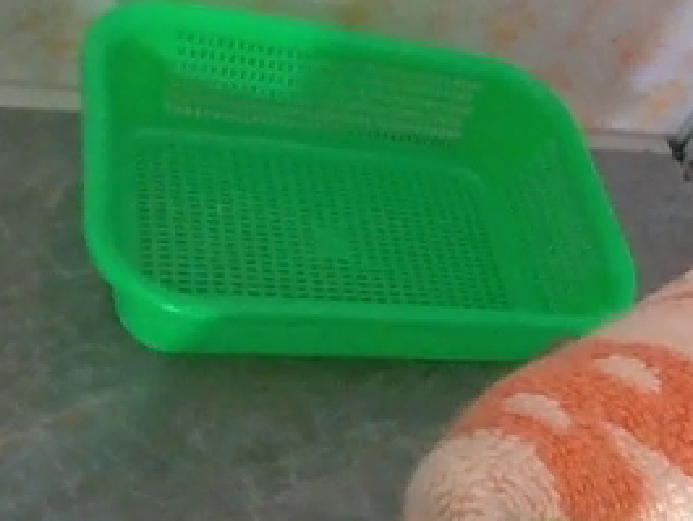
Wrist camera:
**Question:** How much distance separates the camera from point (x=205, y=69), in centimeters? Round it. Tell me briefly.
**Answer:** The range from the camera to point (x=205, y=69) is 76 cm.

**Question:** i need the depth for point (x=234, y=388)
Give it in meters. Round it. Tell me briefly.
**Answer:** Point (x=234, y=388) is at a depth of 0.67 m.

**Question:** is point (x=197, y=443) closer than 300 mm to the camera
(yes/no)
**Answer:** no

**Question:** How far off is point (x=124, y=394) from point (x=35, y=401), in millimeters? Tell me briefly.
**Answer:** As the crow flies, point (x=35, y=401) to point (x=124, y=394) is 50 mm.

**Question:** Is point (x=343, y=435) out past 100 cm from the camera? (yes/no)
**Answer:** no

